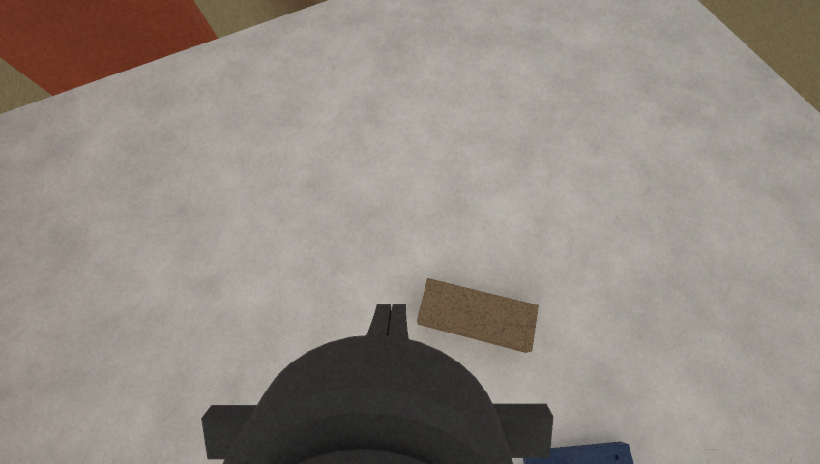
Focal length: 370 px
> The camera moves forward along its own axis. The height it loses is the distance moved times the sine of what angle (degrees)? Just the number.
68
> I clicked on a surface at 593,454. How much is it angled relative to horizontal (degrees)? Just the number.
0
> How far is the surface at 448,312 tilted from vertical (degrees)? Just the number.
90
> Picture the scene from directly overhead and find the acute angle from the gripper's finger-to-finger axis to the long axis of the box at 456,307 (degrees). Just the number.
15
